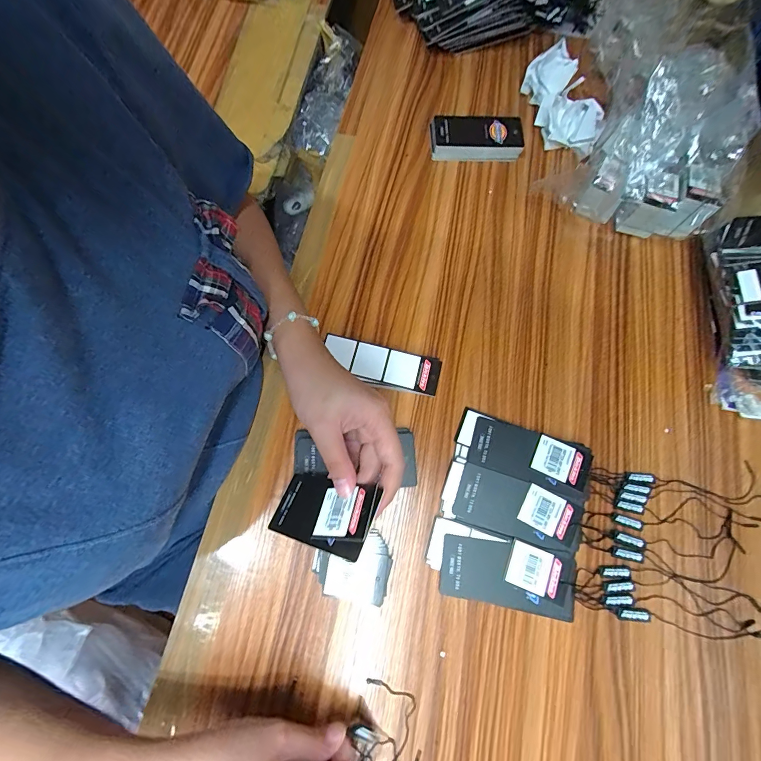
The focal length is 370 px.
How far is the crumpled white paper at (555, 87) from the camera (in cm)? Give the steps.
Endpoints: (536, 57), (587, 155)
Actual span ≈ 13.7 cm
Apparent span = √((587 − 536)² + (155 − 57)²) = 110 px
Depth = focal length × actual span / apparent span = 370 × 13.7 / 110 = 46.1 cm
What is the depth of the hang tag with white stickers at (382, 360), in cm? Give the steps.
Endpoints: (324, 343), (441, 369)
Actual span ≈ 12.1 cm
Apparent span = √((441 − 324)² + (369 − 343)²) = 120 px
Depth = focal length × actual span / apparent span = 370 × 12.1 / 120 = 37.3 cm
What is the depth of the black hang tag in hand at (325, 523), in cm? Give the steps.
Endpoints: (284, 491), (371, 526)
Actual span ≈ 6.8 cm
Apparent span = √((371 − 284)² + (526 − 491)²) = 94 px
Depth = focal length × actual span / apparent span = 370 × 6.8 / 94 = 26.8 cm
